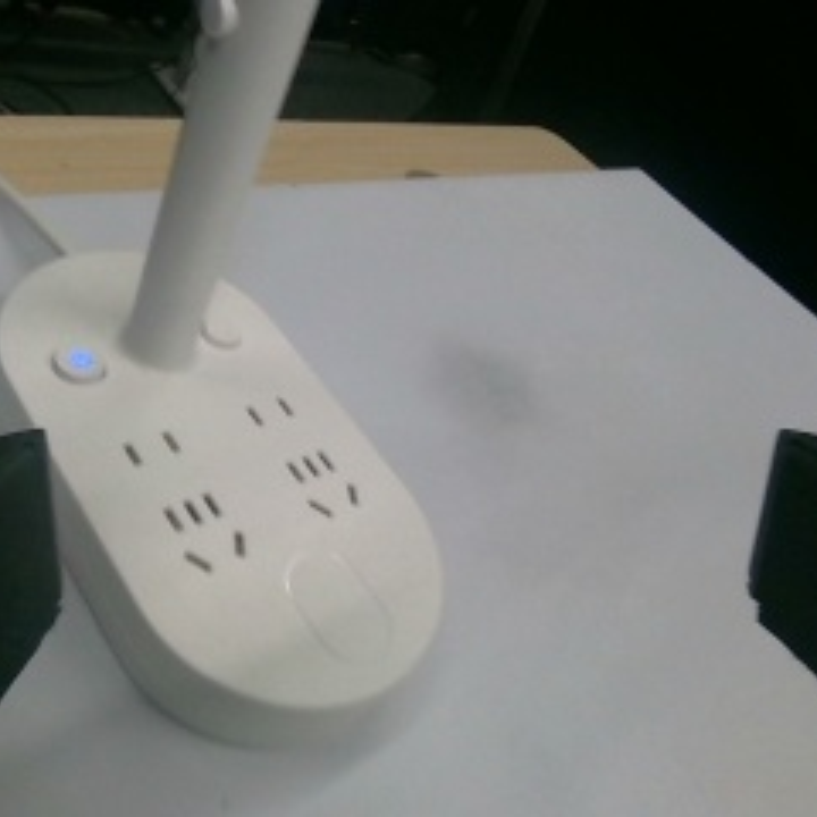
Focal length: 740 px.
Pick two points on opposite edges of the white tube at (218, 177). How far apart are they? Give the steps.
Actual size ≈ 2.0 cm
Endpoints: (176, 163), (250, 189)
Apparent size = √((250 - 176)² + (189 - 163)²) = 78 px
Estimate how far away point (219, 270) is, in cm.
21.8
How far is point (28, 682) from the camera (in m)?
0.193
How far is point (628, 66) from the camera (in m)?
1.202
